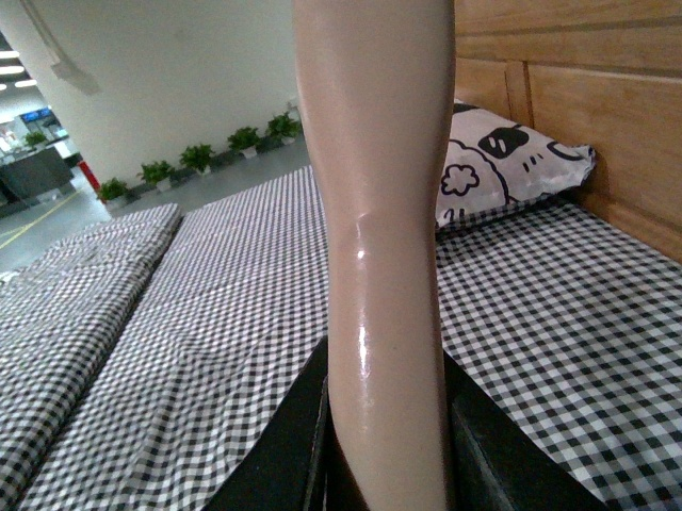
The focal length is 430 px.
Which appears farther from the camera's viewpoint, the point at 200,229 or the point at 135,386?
the point at 200,229

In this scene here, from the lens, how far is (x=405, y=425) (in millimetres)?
74

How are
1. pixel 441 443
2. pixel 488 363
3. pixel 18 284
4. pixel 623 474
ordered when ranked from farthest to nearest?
pixel 18 284
pixel 488 363
pixel 623 474
pixel 441 443

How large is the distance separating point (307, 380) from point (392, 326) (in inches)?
0.78

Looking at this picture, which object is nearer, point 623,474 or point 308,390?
point 308,390

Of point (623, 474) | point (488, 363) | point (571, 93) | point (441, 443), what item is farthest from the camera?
point (571, 93)

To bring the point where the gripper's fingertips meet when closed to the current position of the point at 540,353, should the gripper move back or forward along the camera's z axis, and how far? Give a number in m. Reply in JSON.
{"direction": "forward", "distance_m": 0.428}

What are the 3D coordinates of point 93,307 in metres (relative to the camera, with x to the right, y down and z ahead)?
(-0.572, 0.108, 0.972)

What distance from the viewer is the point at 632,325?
51.5cm

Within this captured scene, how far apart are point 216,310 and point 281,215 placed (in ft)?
1.47

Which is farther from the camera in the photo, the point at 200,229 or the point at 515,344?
the point at 200,229

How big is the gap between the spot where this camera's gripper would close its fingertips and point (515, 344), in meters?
0.51

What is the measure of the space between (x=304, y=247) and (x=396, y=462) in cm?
97.4

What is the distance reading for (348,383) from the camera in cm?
7.9

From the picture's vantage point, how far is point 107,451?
0.64 meters

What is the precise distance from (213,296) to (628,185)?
0.82 meters

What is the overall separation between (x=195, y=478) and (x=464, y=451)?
22.16 inches

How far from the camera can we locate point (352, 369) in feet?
0.26

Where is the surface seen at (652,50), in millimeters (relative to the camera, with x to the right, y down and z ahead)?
(385, -259, 519)

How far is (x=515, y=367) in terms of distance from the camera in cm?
52.4

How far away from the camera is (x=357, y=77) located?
0.10m

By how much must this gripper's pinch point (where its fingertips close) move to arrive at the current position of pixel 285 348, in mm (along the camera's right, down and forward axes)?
(-102, 127, 619)

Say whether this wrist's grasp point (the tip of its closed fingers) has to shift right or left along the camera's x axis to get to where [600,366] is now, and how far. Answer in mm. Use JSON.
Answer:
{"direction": "right", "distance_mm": 291}

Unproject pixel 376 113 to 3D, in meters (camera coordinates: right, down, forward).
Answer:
(0.008, -0.034, 0.097)

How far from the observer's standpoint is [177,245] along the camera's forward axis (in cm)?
134.6

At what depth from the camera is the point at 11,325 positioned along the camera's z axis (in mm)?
1018

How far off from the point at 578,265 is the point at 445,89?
24.91 inches
